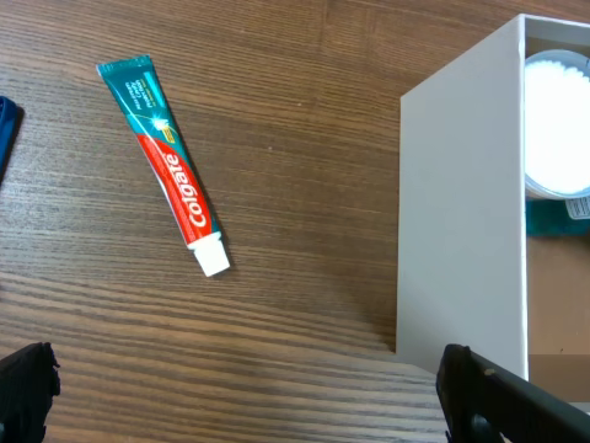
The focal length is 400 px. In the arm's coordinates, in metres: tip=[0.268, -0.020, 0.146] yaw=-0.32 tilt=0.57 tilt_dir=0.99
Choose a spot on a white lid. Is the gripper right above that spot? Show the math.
White lid: pixel (208, 251)
Going straight down, the gripper lands at: (205, 299)
Error right in the picture ≈ 0.000 m
Error up in the picture ≈ 0.029 m
Picture right, in the arm's axes = (cos(yaw), sin(yaw)) = (cos(-0.32), sin(-0.32)) = (0.949, -0.315)
Picture up, in the arm's axes = (-sin(yaw), cos(yaw)) = (0.315, 0.949)
Move = error right × picture right + error up × picture up = 0.000 × (0.949, -0.315) + 0.029 × (0.315, 0.949) = (0.009, 0.028) m
Target = tip + move = (0.268, -0.020) + (0.009, 0.028) = (0.277, 0.008) m
Distance to move = √(0.009² + 0.028²) = 0.029 m
Lined up (within 0.02 m)? 0.029 ≥ 0.02, so no
